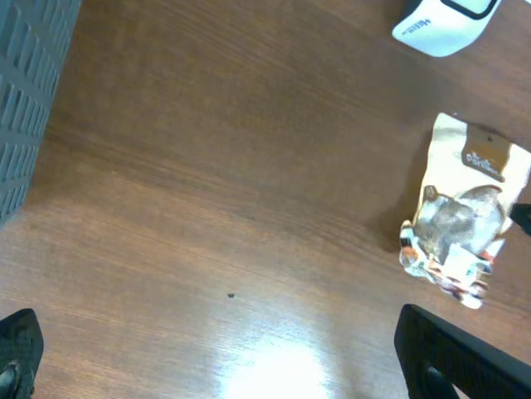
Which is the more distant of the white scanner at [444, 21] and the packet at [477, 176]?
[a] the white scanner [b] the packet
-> [b] the packet
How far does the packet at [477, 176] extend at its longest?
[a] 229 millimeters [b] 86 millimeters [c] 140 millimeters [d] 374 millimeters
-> [a] 229 millimeters
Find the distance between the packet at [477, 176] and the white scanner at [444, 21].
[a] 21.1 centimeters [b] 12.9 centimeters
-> [a] 21.1 centimeters
